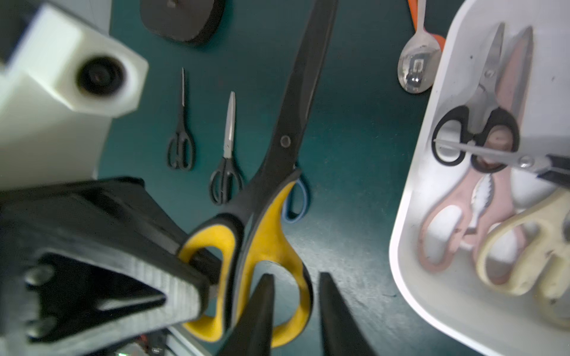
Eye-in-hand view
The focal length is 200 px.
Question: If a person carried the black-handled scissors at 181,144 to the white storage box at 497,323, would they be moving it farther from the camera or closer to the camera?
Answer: Closer

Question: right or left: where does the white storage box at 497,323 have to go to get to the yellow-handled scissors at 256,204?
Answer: Left

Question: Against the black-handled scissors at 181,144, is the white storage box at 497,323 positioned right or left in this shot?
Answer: Right

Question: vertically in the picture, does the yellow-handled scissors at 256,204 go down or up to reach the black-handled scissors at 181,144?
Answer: Up

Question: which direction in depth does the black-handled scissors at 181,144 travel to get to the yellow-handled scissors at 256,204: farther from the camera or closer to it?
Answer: Closer

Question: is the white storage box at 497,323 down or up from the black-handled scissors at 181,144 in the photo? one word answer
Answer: Down

